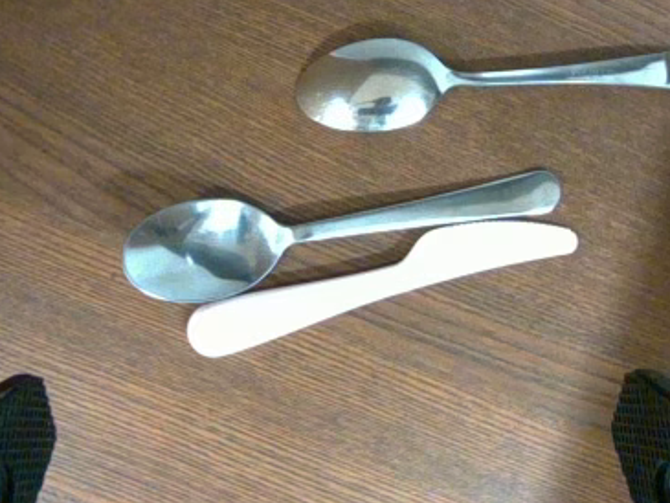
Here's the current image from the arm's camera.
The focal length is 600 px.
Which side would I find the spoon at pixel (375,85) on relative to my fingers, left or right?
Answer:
right
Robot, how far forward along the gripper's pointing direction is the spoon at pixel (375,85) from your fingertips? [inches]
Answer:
7.4in
